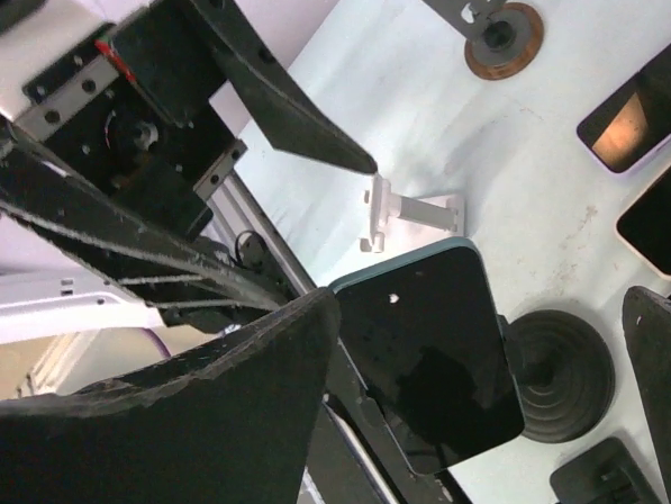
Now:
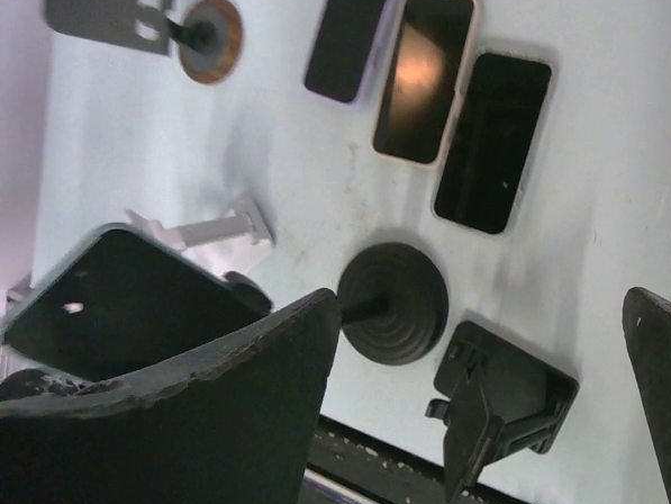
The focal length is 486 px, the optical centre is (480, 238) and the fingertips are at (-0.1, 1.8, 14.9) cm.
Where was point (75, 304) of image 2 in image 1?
[394, 296]
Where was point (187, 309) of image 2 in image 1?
[465, 328]
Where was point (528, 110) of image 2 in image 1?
out of view
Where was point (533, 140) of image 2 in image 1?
out of view
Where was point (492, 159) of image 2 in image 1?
out of view
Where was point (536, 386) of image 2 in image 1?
out of view
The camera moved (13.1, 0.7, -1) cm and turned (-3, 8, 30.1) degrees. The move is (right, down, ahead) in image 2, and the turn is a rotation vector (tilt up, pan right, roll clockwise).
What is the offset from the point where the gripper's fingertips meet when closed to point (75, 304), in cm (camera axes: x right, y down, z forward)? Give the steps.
Match in image 1: (394, 296)
Lens distortion: small
Corrected for the turn = (394, 296) rotated by (3, -8, -30.1) degrees = (362, 327)
Disparity in x = 362 - 75 = 287 px
Pixels from centre = 362 - 480 = -118 px
Depth = (focal length · move right - pixels from centre · move ahead) / disparity = (486 · 13.1 - (-118) · (-1)) / 287 = (6366.6 - 118) / 287 = 6248.6 / 287 = 21.8 cm
Right of the camera ≈ -18.5 cm
Down from the camera ≈ 3.0 cm
Offset = (right, down, depth) - fingertips = (-18.5, 3.0, 21.8) - (-0.1, 1.8, 14.9) = (-18.4, 1.2, 6.9) cm
Would closing now pinch that exact spot? no
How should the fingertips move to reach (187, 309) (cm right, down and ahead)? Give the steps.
Match in image 1: (465, 328)
Lens distortion: small
Corrected for the turn = (465, 328) rotated by (3, -8, -30.1) degrees = (441, 316)
Disparity in x = 441 - 187 = 254 px
Pixels from centre = 441 - 480 = -39 px
Depth = (focal length · move right - pixels from centre · move ahead) / disparity = (486 · 13.1 - (-39) · (-1)) / 254 = (6366.6 - 39) / 254 = 6327.6 / 254 = 24.9 cm
Right of the camera ≈ -15.2 cm
Down from the camera ≈ 3.7 cm
Offset = (right, down, depth) - fingertips = (-15.2, 3.7, 24.9) - (-0.1, 1.8, 14.9) = (-15.1, 1.9, 10.0) cm
Would closing now pinch that exact spot? no
